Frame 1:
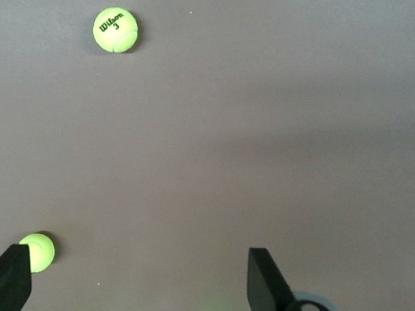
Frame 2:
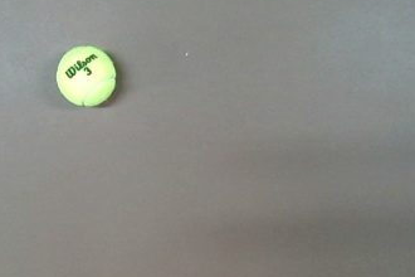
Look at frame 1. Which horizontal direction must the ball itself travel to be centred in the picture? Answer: Right
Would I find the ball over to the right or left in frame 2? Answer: Left
